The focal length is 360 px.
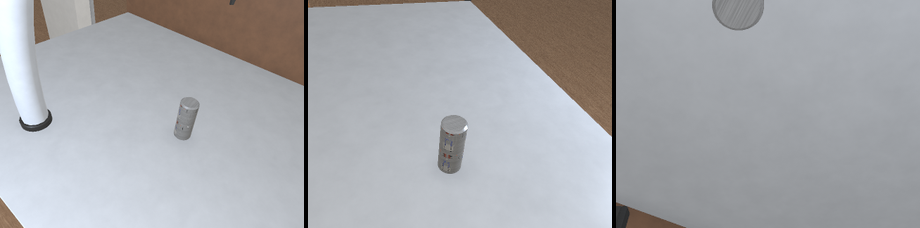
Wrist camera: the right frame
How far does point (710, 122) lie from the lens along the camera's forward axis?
24.77 inches

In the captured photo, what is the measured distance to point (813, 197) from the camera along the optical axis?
757 millimetres

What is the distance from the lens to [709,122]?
629mm

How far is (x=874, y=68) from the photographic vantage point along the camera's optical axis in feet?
1.837

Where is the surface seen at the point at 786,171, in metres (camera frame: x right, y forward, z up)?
(0.036, 0.707, -0.112)

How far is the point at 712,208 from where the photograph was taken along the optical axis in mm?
784

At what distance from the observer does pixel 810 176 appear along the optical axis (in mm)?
716

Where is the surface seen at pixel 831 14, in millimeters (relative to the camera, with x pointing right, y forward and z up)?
(88, 505, 139)

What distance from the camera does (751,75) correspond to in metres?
0.567

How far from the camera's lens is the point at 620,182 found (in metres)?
0.733

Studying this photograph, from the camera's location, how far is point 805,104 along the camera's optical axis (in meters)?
0.603

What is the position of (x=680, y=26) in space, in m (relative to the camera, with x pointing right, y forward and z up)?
(-0.128, 0.514, 0.127)
